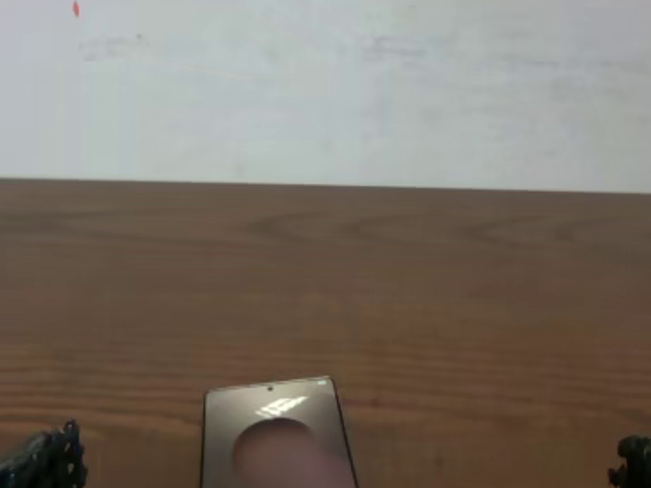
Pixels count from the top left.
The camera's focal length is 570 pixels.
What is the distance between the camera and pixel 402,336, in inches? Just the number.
15.6
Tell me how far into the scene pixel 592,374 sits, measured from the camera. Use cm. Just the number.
36.5
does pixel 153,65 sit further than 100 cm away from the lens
no
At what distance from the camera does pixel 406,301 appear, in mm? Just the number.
435
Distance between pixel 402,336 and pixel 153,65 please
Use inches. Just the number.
14.4
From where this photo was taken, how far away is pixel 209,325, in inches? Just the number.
15.8
